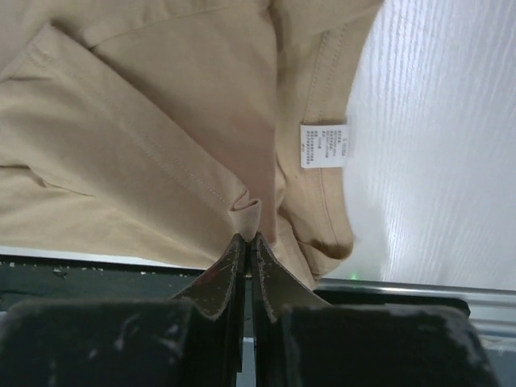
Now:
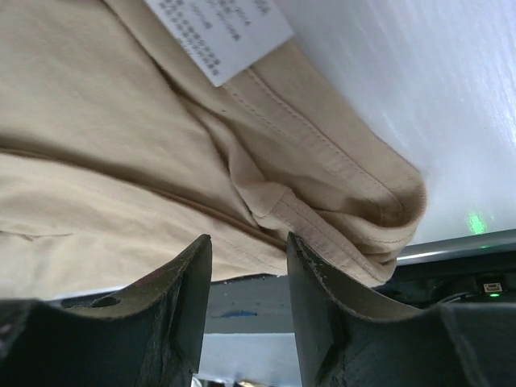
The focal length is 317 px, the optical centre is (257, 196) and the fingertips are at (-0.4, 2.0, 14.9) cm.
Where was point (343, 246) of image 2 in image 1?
[303, 265]
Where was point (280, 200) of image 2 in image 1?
[286, 230]
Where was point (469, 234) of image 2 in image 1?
[350, 278]
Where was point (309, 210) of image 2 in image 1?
[294, 240]
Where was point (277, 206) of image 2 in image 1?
[283, 233]
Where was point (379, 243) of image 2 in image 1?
[320, 268]
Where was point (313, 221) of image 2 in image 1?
[294, 244]
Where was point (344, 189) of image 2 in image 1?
[316, 233]
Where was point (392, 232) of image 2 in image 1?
[330, 262]
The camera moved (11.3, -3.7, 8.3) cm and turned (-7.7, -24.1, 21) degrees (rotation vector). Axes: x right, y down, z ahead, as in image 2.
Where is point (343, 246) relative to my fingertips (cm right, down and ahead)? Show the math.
In image 1: (303, 265)
Lens distortion: small
With the camera's turn undone = (303, 265) rotated by (7.7, 24.1, -21) degrees = (471, 179)
Parallax in x = 471 − 343 = 128 px
Pixels from centre = 471 − 257 = 214 px
Depth = (focal length × move right − pixels from centre × move ahead) ÷ parallax = (317 × 11.3 − 214 × 8.3) ÷ 128 = (3582.1 − 1776.2) ÷ 128 = 1805.9 ÷ 128 = 14.1 cm
Right of the camera = (x − centre x) × depth ÷ focal length = (343 − 257) × 14.1 ÷ 317 = 3.8 cm
Down from the camera = (y − centre y) × depth ÷ focal length = (246 − 196) × 14.1 ÷ 317 = 2.2 cm
From the fingertips = (right, down, depth) − fingertips = (3.8, 2.2, 14.1) − (-0.4, 2.0, 14.9) = (4.2, 0.2, -0.8) cm
If I closed now, would that point be between the fingertips? maybe
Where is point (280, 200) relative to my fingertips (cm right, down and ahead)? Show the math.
In image 1: (286, 230)
Lens distortion: small
With the camera's turn undone = (286, 230) rotated by (7.7, 24.1, -21) degrees = (436, 148)
Parallax in x = 436 − 280 = 156 px
Pixels from centre = 436 − 257 = 179 px
Depth = (focal length × move right − pixels from centre × move ahead) ÷ parallax = (317 × 11.3 − 179 × 8.3) ÷ 156 = (3582.1 − 1485.7) ÷ 156 = 2096.4 ÷ 156 = 13.4 cm
Right of the camera = (x − centre x) × depth ÷ focal length = (280 − 257) × 13.4 ÷ 317 = 1.0 cm
Down from the camera = (y − centre y) × depth ÷ focal length = (200 − 196) × 13.4 ÷ 317 = 0.2 cm
From the fingertips = (right, down, depth) − fingertips = (1.0, 0.2, 13.4) − (-0.4, 2.0, 14.9) = (1.4, -1.8, -1.5) cm
If I closed now, would that point be between the fingertips? no
